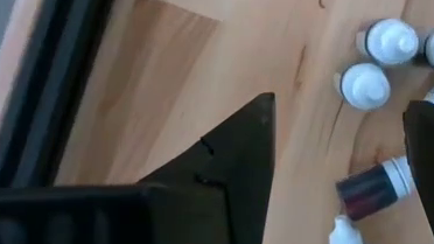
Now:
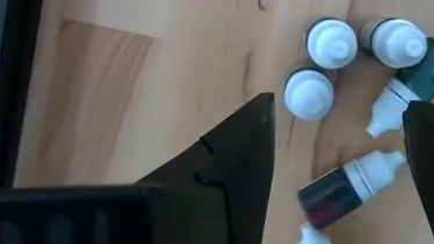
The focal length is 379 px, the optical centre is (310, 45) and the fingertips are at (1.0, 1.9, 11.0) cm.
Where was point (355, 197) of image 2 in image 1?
[391, 193]
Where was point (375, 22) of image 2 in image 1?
[429, 28]
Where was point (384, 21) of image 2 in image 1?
out of view
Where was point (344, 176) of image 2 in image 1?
[383, 172]
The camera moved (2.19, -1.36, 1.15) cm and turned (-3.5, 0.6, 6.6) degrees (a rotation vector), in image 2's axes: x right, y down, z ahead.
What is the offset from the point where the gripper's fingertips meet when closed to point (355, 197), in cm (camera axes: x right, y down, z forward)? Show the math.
Same point in image 1: (391, 193)
Lens distortion: small
Without the rotation = (391, 193) rotated by (3.5, -0.6, -6.6) degrees = (400, 157)
Disparity in x = 400 - 355 = 45 px
Pixels from centre = 400 - 310 = 90 px
Depth = (focal length * move right - pixels from centre * move ahead) / disparity = (379 * 2.19 - 90 * 1.15) / 45 = (830.01 - 103.5) / 45 = 726.51 / 45 = 16.1 cm
Right of the camera = (x - centre x) * depth / focal length = (355 - 310) * 16.1 / 379 = 1.9 cm
Down from the camera = (y - centre y) * depth / focal length = (197 - 45) * 16.1 / 379 = 6.5 cm
Offset = (right, down, depth) - fingertips = (1.9, 6.5, 16.1) - (1.0, 1.9, 11.0) = (0.9, 4.6, 5.1) cm
Between the fingers? no
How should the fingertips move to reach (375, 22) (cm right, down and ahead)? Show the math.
Same point in image 1: (429, 28)
Lens distortion: small
Without the rotation = (429, 28) rotated by (3.5, -0.6, -6.6) degrees = (421, -9)
Disparity in x = 421 - 375 = 46 px
Pixels from centre = 421 - 310 = 111 px
Depth = (focal length * move right - pixels from centre * move ahead) / disparity = (379 * 2.19 - 111 * 1.15) / 46 = (830.01 - 127.65) / 46 = 702.36 / 46 = 15.3 cm
Right of the camera = (x - centre x) * depth / focal length = (375 - 310) * 15.3 / 379 = 2.6 cm
Down from the camera = (y - centre y) * depth / focal length = (22 - 45) * 15.3 / 379 = -0.9 cm
Offset = (right, down, depth) - fingertips = (2.6, -0.9, 15.3) - (1.0, 1.9, 11.0) = (1.6, -2.8, 4.3) cm
Between the fingers? no
